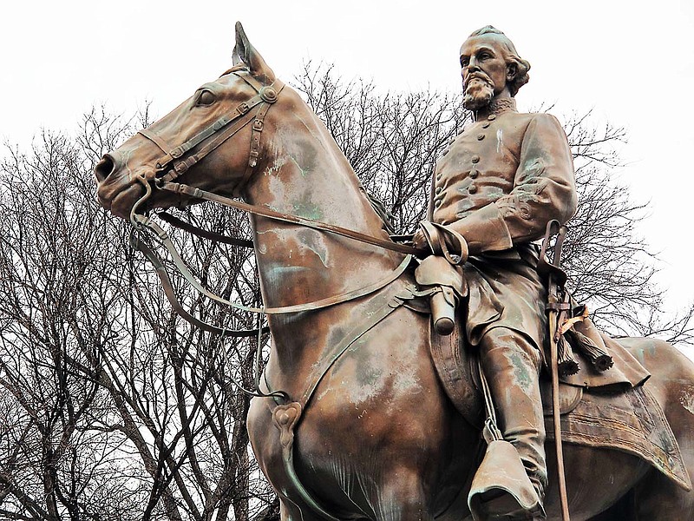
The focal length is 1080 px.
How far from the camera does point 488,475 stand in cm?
488

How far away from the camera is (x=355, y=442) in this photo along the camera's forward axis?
5.22 m

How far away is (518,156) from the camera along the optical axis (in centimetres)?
641

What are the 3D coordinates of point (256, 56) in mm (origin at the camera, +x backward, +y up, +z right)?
(-5902, 1121, -497)

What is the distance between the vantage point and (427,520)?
522cm

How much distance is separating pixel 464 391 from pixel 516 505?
706mm

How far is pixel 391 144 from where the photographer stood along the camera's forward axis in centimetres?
1986

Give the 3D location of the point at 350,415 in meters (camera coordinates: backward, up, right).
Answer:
(-5.22, -0.75, 0.01)

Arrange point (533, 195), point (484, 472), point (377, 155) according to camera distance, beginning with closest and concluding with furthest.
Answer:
1. point (484, 472)
2. point (533, 195)
3. point (377, 155)

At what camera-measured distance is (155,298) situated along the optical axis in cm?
1753

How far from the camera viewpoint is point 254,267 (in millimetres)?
17797

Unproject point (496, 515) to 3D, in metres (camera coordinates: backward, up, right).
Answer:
(-5.08, -1.20, 0.71)

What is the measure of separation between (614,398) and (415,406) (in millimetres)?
1401

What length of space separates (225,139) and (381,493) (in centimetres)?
199

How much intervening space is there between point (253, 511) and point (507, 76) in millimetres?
11791

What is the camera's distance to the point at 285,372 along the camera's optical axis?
5.52 meters

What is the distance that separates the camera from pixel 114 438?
17125 mm

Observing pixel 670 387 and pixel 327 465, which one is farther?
pixel 670 387

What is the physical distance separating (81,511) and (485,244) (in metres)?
12.6

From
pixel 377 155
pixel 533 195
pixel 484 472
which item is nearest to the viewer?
pixel 484 472

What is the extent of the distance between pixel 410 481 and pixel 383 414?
0.35 m

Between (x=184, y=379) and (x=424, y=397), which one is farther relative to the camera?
(x=184, y=379)
